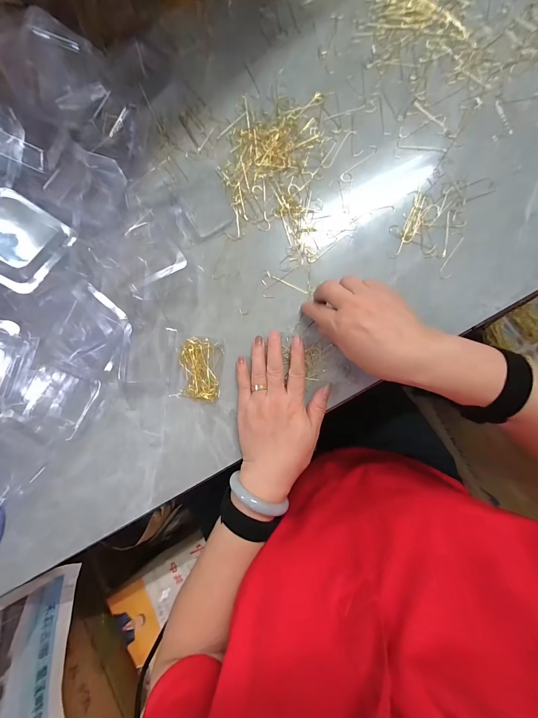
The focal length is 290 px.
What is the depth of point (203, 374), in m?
0.344
